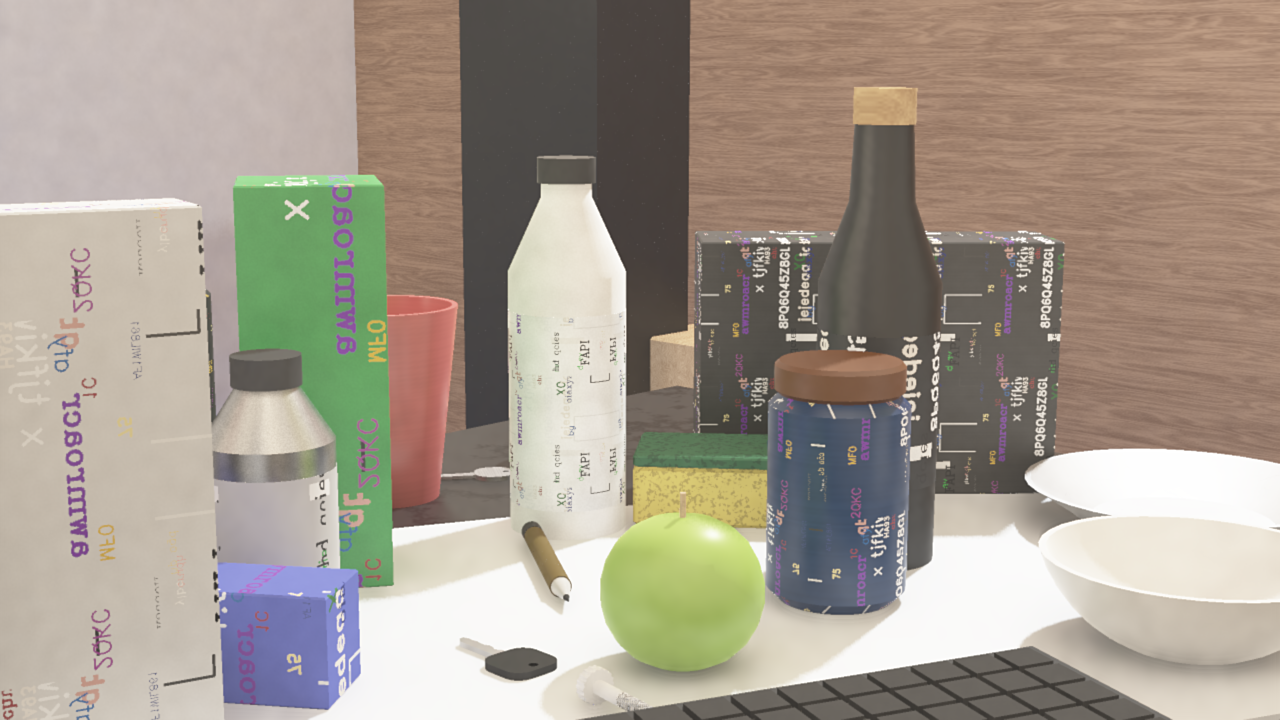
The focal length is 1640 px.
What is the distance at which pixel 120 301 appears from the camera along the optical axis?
547mm

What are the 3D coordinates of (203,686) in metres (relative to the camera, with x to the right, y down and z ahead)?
(-0.155, 0.116, 0.582)

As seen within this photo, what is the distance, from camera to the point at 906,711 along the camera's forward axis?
22.88 inches

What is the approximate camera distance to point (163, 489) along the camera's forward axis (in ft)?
1.851

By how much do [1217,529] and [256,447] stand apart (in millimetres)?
427

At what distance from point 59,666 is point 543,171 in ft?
1.222

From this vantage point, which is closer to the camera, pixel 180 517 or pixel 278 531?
pixel 180 517

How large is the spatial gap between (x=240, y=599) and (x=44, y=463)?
0.105m

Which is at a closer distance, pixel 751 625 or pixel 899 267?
pixel 751 625

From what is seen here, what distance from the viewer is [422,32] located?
4.405 metres

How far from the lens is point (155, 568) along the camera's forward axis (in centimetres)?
56.7

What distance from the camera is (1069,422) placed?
3.335m

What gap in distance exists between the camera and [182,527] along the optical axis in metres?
0.570

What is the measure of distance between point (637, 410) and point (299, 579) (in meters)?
0.561

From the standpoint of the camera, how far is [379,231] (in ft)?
2.429

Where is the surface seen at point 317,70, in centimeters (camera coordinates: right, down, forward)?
(-88.5, -79.4, 449.9)

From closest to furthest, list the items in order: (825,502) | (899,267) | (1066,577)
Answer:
(1066,577), (825,502), (899,267)
